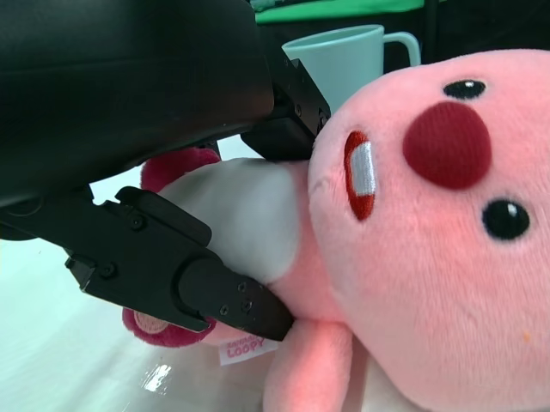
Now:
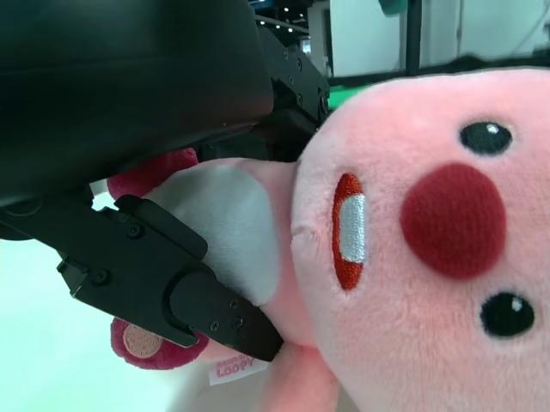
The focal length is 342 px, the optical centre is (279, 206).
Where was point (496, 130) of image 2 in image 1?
moved
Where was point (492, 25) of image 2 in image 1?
out of view
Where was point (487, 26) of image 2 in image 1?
out of view
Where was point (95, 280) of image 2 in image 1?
on the gripper
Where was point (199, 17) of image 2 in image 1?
on the gripper
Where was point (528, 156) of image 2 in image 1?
moved
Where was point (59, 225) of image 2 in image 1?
on the gripper
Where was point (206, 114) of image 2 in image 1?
on the gripper
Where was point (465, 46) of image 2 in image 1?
out of view
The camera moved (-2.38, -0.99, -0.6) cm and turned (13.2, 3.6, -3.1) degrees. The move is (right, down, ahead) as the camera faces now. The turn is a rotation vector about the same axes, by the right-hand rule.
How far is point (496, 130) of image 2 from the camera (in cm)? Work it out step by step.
Same point in image 1: it moved, so can't triangulate
Depth ≈ 6.8 cm
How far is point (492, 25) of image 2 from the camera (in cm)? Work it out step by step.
Same point in image 1: out of view, so can't triangulate
Depth ≈ 155.9 cm
